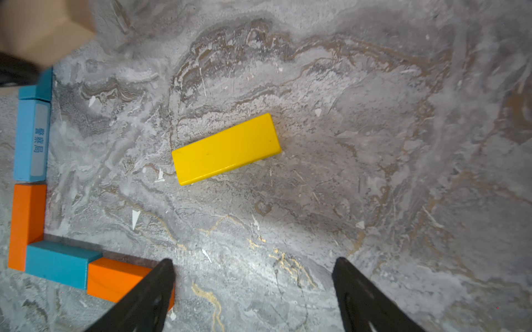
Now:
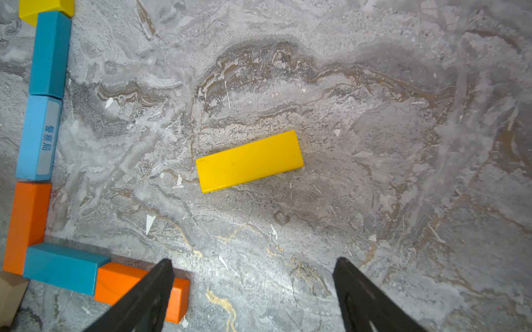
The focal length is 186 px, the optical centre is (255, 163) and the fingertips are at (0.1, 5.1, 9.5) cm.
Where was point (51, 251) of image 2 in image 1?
[49, 248]
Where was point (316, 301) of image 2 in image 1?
[302, 293]
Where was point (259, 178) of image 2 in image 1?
[238, 167]
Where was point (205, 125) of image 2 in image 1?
[183, 116]
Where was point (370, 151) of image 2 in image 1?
[354, 130]
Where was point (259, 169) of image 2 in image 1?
[235, 157]
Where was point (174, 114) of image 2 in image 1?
[152, 107]
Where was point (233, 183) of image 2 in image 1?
[210, 174]
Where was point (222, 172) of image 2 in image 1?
[198, 162]
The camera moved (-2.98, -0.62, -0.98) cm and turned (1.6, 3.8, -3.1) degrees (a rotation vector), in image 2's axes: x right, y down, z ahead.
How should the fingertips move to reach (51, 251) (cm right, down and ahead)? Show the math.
In image 1: (49, 248)
Lens distortion: small
Corrected for the turn = (49, 248) rotated by (-1.6, -3.8, 3.1) degrees = (11, 249)
Disparity in x = 11 - 51 = -40 px
Pixels from centre = 11 - 255 = -244 px
Depth = (focal length * move right - pixels from centre * move ahead) / disparity = (186 * (-2.98) - (-244) * (-0.98)) / (-40) = (-554.28 - 239.12) / (-40) = -793.4 / (-40) = 19.8 cm
Right of the camera ≈ -21.8 cm
Down from the camera ≈ 8.7 cm
From the fingertips = (right, down, depth) - fingertips = (-21.8, 8.7, 19.8) - (0.1, 5.1, 9.5) = (-21.9, 3.6, 10.3) cm
Between the fingers? no
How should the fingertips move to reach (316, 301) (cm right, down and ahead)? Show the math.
In image 1: (302, 293)
Lens distortion: small
Corrected for the turn = (302, 293) rotated by (-1.6, -3.8, 3.1) degrees = (283, 301)
Disparity in x = 283 - 316 = -33 px
Pixels from centre = 283 - 255 = 28 px
Depth = (focal length * move right - pixels from centre * move ahead) / disparity = (186 * (-2.98) - 28 * (-0.98)) / (-33) = (-554.28 - (-27.44)) / (-33) = -526.84 / (-33) = 16.0 cm
Right of the camera ≈ 5.3 cm
Down from the camera ≈ 11.1 cm
From the fingertips = (right, down, depth) - fingertips = (5.3, 11.1, 16.0) - (0.1, 5.1, 9.5) = (5.2, 6.0, 6.5) cm
Between the fingers? no
